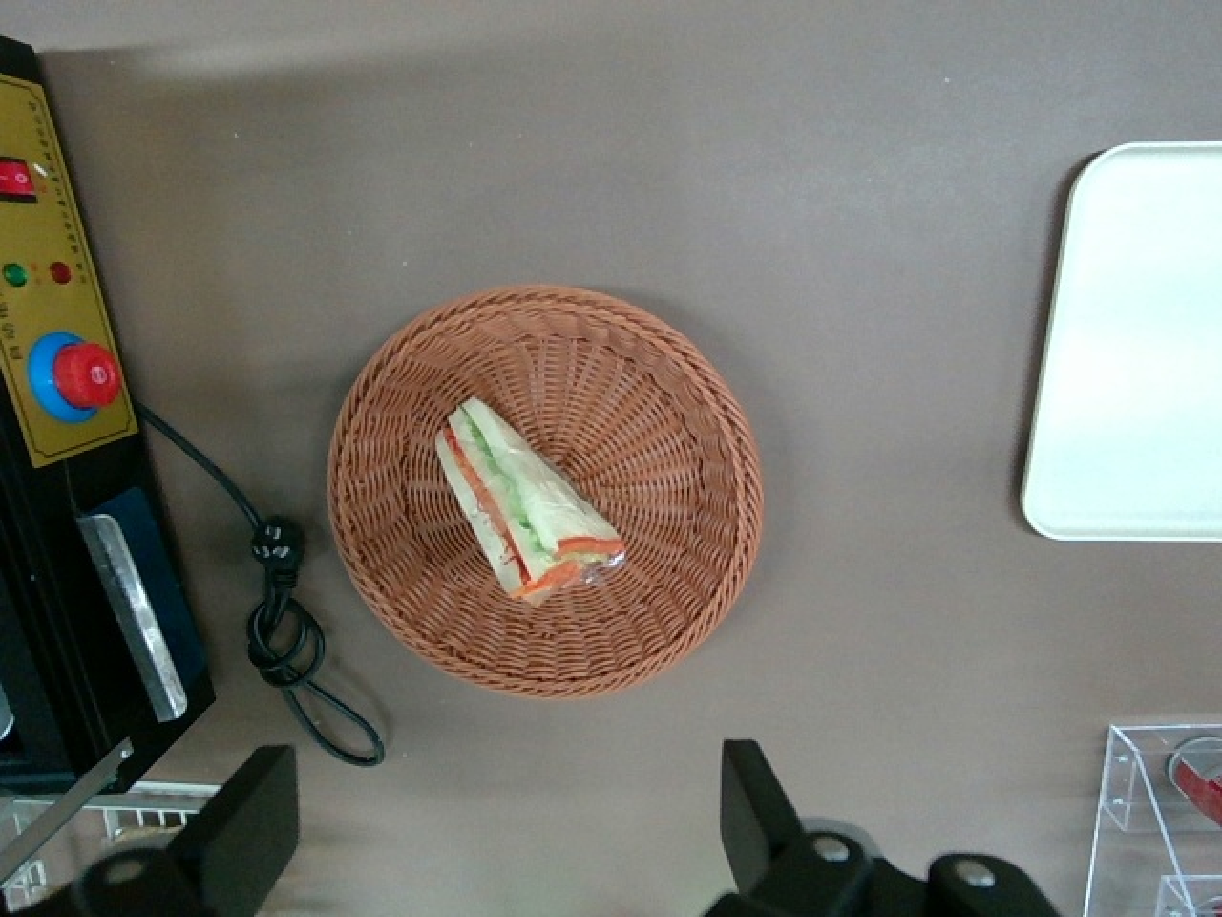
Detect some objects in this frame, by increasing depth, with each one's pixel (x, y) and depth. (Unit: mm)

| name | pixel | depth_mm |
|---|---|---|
| wrapped sandwich | [539, 537] | 438 |
| black machine | [102, 650] | 477 |
| white tray | [1127, 440] | 518 |
| brown wicker basket | [642, 423] | 520 |
| clear acrylic box | [1154, 854] | 613 |

